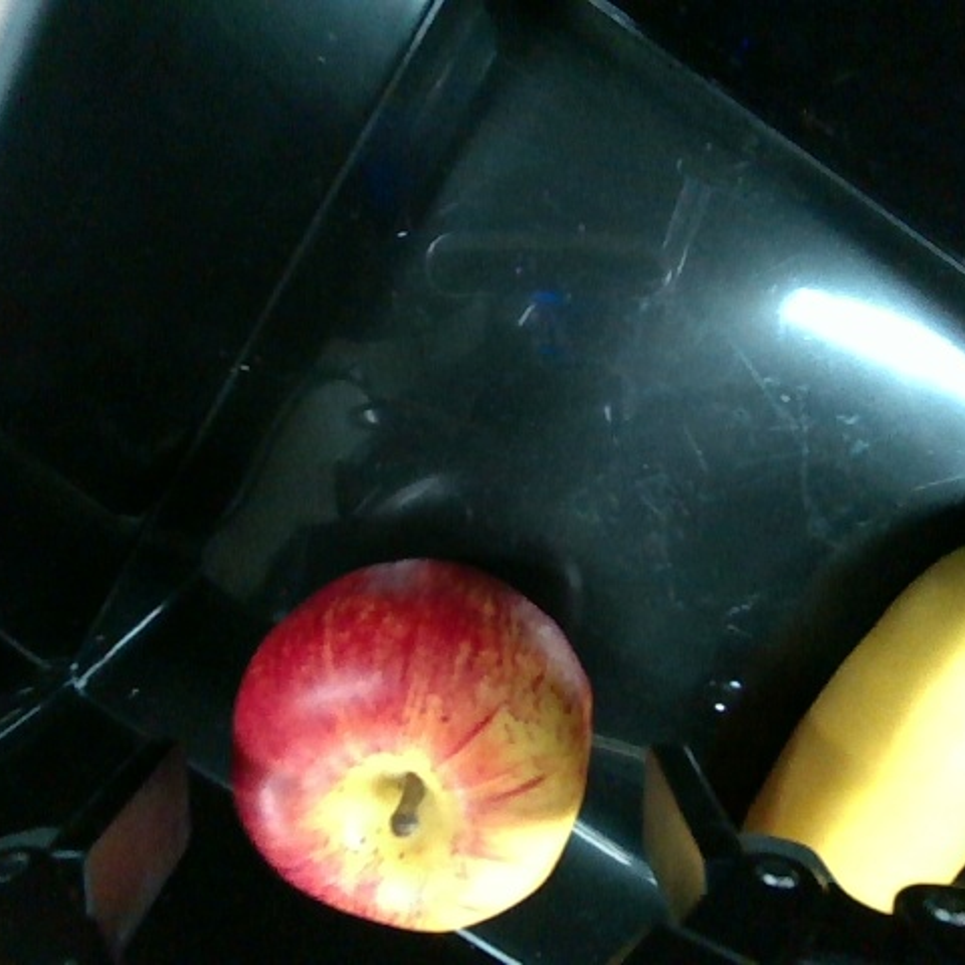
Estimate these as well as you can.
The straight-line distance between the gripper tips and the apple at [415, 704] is 0.039 meters.
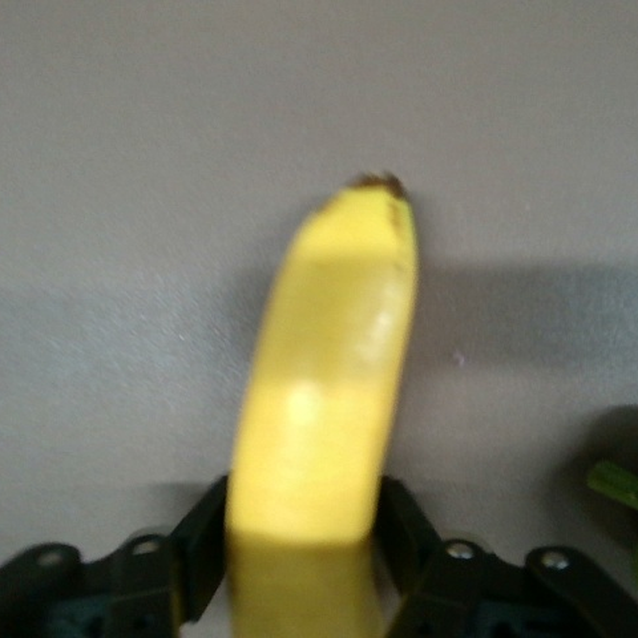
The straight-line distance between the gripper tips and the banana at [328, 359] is 0.071 meters.
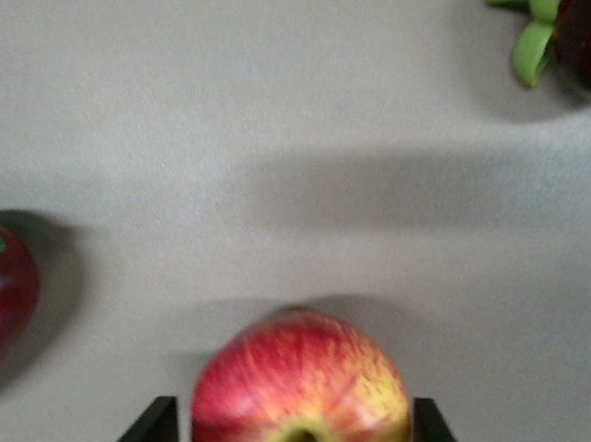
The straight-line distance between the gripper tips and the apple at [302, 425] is 0.047 meters.
